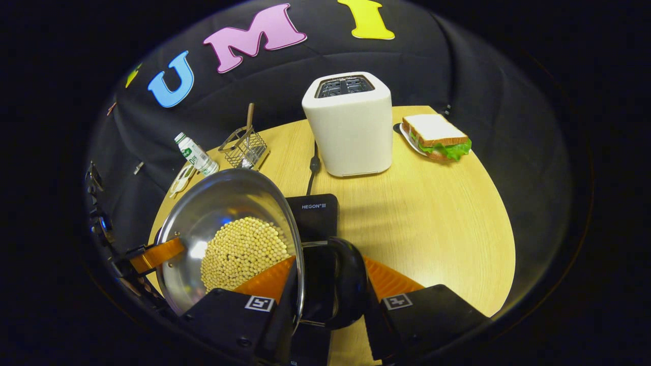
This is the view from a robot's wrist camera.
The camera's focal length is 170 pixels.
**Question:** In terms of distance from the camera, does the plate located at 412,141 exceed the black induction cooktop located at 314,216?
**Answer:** yes

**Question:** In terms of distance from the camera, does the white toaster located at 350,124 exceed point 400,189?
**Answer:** no

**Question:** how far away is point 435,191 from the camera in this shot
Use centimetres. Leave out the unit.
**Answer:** 22.5

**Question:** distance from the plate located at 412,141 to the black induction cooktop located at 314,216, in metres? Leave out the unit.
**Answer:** 0.256

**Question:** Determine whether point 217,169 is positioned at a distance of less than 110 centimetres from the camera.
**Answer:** yes

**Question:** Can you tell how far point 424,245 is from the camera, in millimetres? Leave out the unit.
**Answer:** 179

